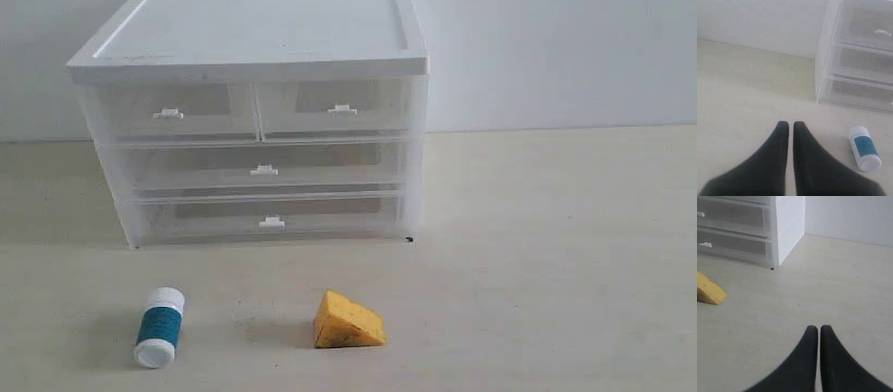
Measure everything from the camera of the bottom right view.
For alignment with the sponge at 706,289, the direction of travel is left.
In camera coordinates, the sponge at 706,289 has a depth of 37.0 centimetres.
